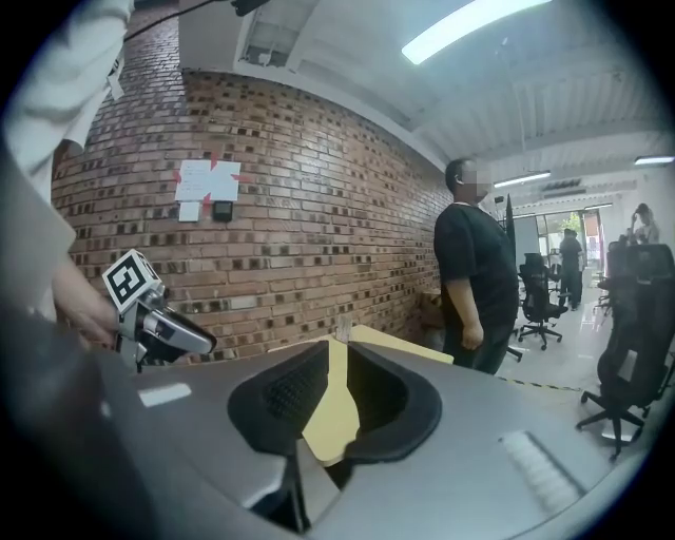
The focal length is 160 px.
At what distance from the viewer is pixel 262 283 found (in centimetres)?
72.5

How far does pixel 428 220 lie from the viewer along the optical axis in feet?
5.239

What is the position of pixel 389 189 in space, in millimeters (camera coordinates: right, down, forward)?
(439, -642, 1249)

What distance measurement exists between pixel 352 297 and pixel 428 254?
107.5cm

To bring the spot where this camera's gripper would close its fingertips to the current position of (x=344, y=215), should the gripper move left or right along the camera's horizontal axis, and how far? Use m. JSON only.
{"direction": "right", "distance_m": 0.047}

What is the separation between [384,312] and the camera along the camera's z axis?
3.831 feet

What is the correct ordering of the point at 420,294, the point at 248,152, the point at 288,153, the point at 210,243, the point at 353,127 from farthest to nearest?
the point at 420,294
the point at 353,127
the point at 288,153
the point at 248,152
the point at 210,243

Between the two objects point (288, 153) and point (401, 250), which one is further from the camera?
point (401, 250)

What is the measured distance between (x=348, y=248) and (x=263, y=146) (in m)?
0.787

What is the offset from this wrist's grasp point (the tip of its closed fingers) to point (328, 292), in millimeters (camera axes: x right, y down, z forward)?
(-48, 110, 810)

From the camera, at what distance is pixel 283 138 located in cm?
77.4

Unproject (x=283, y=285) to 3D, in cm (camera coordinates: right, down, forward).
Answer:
(-27.8, 10.4, 78.0)

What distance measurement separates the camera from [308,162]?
2.829ft

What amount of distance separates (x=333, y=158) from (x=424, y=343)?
1866mm

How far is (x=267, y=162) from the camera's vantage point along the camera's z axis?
0.735 meters

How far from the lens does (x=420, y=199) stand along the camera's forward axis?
60.05 inches

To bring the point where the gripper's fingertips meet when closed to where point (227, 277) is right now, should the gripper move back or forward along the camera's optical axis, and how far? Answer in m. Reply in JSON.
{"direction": "forward", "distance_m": 0.534}

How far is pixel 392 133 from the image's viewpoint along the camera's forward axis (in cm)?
135.8

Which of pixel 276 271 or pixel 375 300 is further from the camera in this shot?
pixel 375 300

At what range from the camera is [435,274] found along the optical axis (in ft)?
5.358

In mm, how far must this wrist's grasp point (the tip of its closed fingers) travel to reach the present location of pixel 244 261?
724

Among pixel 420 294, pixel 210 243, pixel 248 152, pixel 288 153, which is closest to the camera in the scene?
pixel 210 243

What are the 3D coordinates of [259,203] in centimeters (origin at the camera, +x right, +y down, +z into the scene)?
(-39.0, -30.9, 72.2)

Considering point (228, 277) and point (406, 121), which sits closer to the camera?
point (228, 277)

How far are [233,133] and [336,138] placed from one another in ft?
2.264

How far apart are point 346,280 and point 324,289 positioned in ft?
0.533

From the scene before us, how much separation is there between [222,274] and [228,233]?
19.0cm
